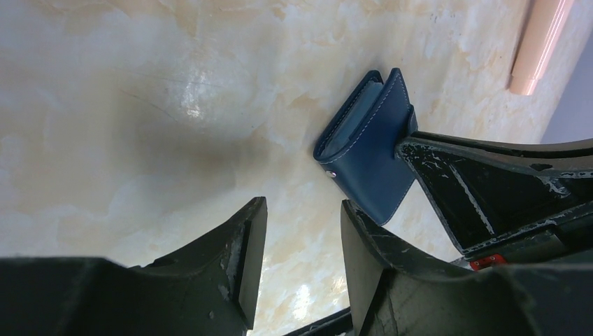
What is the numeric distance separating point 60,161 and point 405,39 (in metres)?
0.207

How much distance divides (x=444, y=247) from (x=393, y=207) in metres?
0.249

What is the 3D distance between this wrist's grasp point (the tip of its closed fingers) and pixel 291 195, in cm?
4.0

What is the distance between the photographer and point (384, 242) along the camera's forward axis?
0.091 metres

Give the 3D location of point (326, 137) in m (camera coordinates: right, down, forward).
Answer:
(0.015, -0.019, 0.185)

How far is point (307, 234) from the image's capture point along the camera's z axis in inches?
8.36

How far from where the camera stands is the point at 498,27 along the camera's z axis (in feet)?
0.981

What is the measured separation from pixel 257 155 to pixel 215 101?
1.46 inches

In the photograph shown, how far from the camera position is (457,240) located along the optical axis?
186 millimetres

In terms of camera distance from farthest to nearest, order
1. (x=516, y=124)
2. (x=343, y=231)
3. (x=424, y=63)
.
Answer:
(x=516, y=124), (x=424, y=63), (x=343, y=231)

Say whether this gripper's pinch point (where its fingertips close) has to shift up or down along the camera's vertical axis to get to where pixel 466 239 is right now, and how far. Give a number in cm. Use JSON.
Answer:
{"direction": "down", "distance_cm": 2.5}

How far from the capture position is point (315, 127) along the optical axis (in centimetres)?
18.0

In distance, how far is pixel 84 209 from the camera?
0.378 ft

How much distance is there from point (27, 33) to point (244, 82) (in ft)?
0.247

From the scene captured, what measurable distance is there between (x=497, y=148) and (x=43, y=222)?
0.224m

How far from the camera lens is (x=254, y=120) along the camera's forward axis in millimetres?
151

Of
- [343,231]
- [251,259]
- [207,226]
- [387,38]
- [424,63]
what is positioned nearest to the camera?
[251,259]

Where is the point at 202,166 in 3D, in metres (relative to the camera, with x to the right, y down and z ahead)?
(-0.046, -0.001, 0.141)

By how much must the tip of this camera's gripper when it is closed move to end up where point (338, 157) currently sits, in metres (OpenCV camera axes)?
(0.021, -0.026, 0.027)

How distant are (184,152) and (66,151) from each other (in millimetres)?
42

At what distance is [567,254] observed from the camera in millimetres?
145

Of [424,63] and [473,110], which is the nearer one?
[424,63]

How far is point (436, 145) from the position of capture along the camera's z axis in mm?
191

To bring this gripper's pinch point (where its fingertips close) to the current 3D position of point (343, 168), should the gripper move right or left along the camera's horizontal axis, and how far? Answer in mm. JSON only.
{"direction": "right", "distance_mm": 25}

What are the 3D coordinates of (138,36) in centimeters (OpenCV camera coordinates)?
(-5.8, -4.7, 10.7)

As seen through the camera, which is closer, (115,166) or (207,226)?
(115,166)

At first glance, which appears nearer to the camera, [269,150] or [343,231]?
[343,231]
